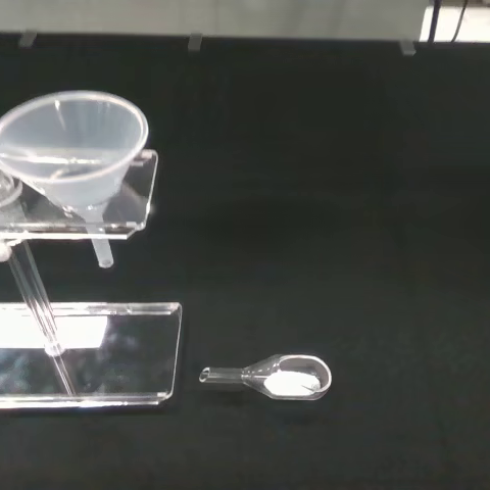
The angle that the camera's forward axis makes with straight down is 45°.
